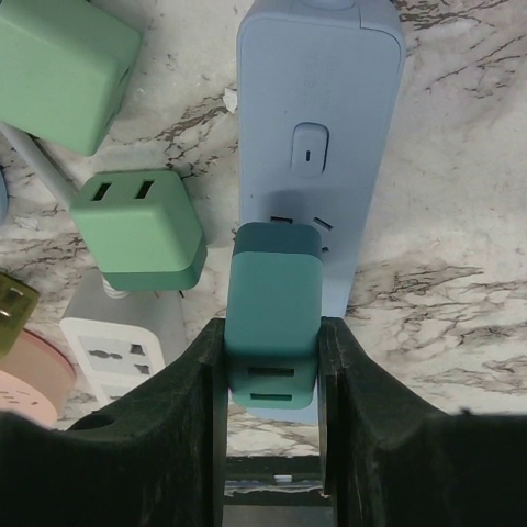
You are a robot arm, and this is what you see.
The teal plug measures 2.5cm across.
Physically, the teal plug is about 5.4cm in length.
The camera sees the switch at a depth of 14.2cm.
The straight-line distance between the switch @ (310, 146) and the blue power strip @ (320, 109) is 1.3cm.
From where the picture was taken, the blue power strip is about 13.3cm away.
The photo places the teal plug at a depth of 13.1cm.
